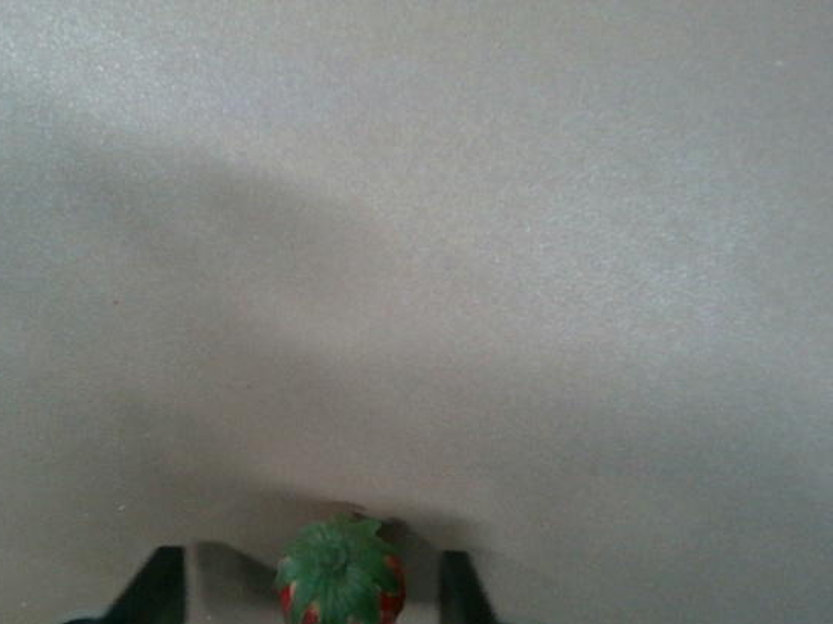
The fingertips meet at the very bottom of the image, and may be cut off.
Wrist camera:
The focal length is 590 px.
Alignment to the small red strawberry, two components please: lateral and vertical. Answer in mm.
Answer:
right 8 millimeters, up 18 millimeters
